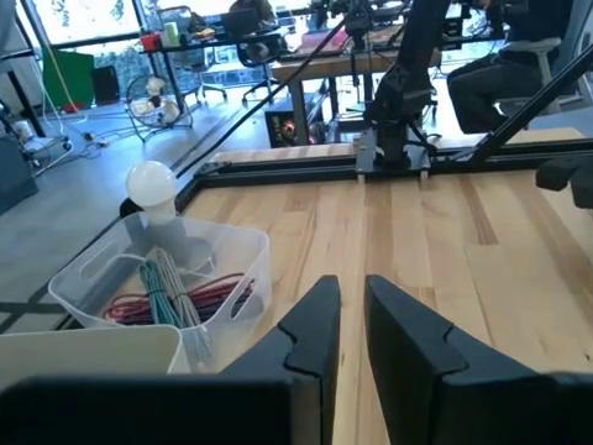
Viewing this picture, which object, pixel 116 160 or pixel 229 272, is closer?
pixel 229 272

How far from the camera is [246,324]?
1.346 ft

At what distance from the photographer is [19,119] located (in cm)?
422.8

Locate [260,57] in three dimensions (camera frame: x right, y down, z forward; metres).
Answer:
(-0.324, -1.478, 3.618)

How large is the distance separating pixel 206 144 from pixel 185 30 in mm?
1153

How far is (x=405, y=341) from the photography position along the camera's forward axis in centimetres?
7.0

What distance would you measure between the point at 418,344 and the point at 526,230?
0.520 m

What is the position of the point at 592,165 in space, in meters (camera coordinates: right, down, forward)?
(0.293, -0.057, 0.379)

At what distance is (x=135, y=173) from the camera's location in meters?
0.484

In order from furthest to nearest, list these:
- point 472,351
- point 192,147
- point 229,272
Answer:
1. point 192,147
2. point 229,272
3. point 472,351

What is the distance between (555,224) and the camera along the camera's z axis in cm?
50.5

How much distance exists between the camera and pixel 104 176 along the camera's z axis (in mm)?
3537

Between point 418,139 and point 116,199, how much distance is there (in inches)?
110.63

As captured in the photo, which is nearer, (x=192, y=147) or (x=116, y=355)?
(x=116, y=355)

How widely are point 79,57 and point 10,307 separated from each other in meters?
3.725

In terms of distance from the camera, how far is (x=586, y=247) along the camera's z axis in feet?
1.499

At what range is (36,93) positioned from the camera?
15.321 ft

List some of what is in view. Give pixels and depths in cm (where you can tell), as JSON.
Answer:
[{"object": "clear bin", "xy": [171, 283]}, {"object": "white bulb", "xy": [151, 186], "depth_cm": 47.8}]
